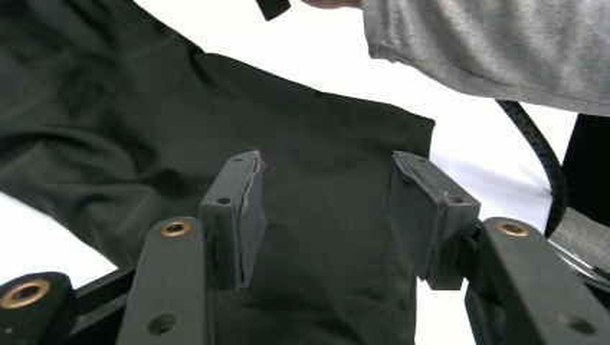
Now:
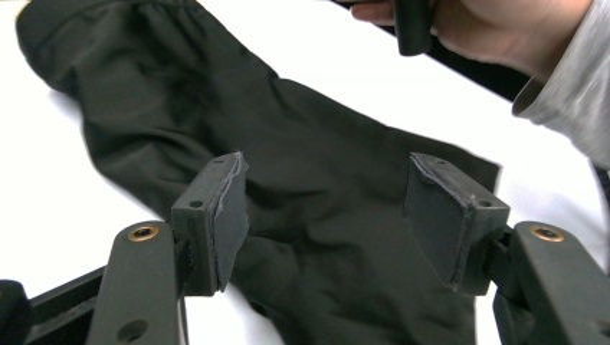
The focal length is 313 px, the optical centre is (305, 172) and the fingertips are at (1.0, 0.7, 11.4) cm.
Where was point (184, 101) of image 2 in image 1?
[84, 91]
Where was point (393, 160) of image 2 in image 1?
[328, 127]
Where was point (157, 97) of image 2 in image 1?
[43, 90]
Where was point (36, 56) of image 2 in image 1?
out of view
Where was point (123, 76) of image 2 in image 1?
out of view
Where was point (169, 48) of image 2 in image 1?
[61, 32]
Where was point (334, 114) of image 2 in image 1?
[264, 86]
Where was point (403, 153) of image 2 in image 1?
[339, 118]
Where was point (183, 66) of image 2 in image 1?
[82, 51]
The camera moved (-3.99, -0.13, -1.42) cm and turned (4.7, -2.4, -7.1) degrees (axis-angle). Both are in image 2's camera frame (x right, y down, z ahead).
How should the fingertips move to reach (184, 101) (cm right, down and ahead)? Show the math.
Same point in image 1: (84, 91)
Lens distortion: small
Without the rotation = (84, 91) rotated by (-4.7, 2.4, 7.1) degrees = (117, 95)
Disparity in x = 117 - 184 = -67 px
Pixels from centre = 117 - 305 = -188 px
Depth = (focal length * move right - pixels from centre * move ahead) / disparity = (313 * (-3.99) - (-188) * (-1.42)) / (-67) = (-1248.87 - 266.96) / (-67) = -1515.83 / (-67) = 22.6 cm
Right of the camera = (x - centre x) * depth / focal length = (184 - 305) * 22.6 / 313 = -8.7 cm
Down from the camera = (y - centre y) * depth / focal length = (101 - 172) * 22.6 / 313 = -5.1 cm
From the fingertips = (right, down, depth) - fingertips = (-8.7, -5.1, 22.6) - (1.0, 0.7, 11.4) = (-9.7, -5.8, 11.2) cm
Between the fingers? no
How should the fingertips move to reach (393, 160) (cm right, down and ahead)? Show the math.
Same point in image 1: (328, 127)
Lens distortion: small
Without the rotation = (328, 127) rotated by (-4.7, 2.4, 7.1) degrees = (345, 157)
Disparity in x = 345 - 393 = -48 px
Pixels from centre = 345 - 305 = 40 px
Depth = (focal length * move right - pixels from centre * move ahead) / disparity = (313 * (-3.99) - 40 * (-1.42)) / (-48) = (-1248.87 - (-56.8)) / (-48) = -1192.07 / (-48) = 24.8 cm
Right of the camera = (x - centre x) * depth / focal length = (393 - 305) * 24.8 / 313 = 7.0 cm
Down from the camera = (y - centre y) * depth / focal length = (160 - 172) * 24.8 / 313 = -1.0 cm
From the fingertips = (right, down, depth) - fingertips = (7.0, -1.0, 24.8) - (1.0, 0.7, 11.4) = (6.0, -1.7, 13.4) cm
Between the fingers? no
